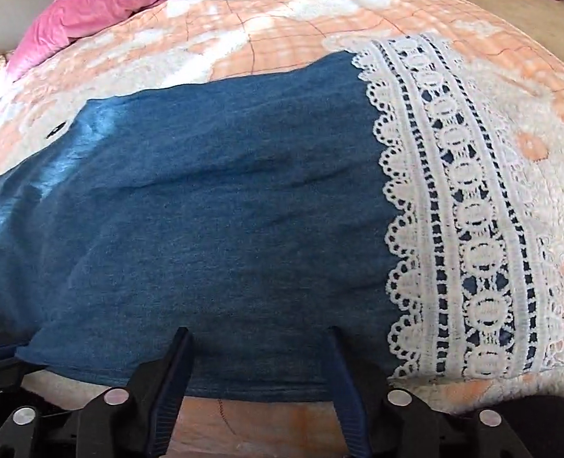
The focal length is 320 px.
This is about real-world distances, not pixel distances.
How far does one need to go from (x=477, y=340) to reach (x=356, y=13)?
363mm

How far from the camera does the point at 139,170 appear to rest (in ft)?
0.579

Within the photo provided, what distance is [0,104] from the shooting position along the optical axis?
0.557 meters

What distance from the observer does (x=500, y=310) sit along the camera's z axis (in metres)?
0.088

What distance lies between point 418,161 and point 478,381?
0.303ft

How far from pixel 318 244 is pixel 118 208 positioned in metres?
0.115

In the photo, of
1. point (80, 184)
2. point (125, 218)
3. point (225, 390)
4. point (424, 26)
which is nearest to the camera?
point (225, 390)

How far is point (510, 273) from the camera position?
0.294ft

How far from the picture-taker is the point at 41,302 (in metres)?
0.148

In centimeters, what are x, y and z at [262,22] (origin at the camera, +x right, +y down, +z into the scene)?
(-1.8, -25.4, 33.6)

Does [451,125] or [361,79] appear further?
[361,79]

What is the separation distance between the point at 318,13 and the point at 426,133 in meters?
0.302

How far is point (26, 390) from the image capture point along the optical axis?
0.137 m

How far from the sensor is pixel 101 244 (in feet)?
0.505

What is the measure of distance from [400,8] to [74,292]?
16.49 inches

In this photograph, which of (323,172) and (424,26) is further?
(424,26)

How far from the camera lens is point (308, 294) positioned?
0.393 feet

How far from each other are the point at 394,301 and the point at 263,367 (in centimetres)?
5.4

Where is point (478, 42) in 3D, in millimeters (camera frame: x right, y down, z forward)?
(196, -188, 235)

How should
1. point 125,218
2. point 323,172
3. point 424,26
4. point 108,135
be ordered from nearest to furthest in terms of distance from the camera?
point 323,172, point 125,218, point 108,135, point 424,26

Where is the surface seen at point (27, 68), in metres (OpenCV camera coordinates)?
(-0.834, -0.578, 0.732)

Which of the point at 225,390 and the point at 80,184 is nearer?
the point at 225,390

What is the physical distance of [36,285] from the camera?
154 millimetres
